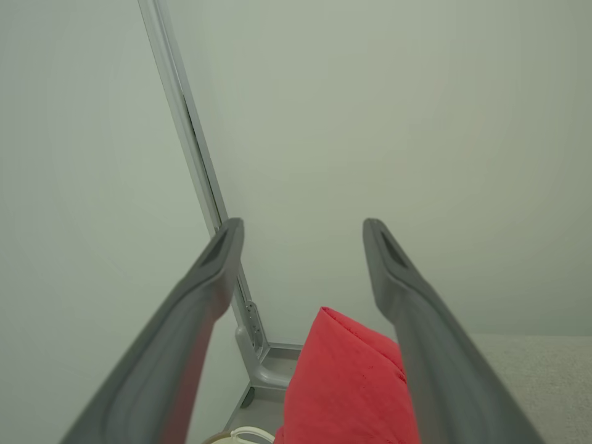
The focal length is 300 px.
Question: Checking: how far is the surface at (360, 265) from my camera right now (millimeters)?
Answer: Estimated at 779 mm.

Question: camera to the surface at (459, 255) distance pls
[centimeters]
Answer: Around 69.1 cm.

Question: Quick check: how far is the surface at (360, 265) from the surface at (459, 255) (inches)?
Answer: Close to 8.9 in.

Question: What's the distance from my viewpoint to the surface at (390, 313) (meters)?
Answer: I'd say 0.083 m.

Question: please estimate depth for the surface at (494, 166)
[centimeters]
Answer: About 60.6 cm from the camera.

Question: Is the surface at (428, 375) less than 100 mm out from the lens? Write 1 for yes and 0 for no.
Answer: 1

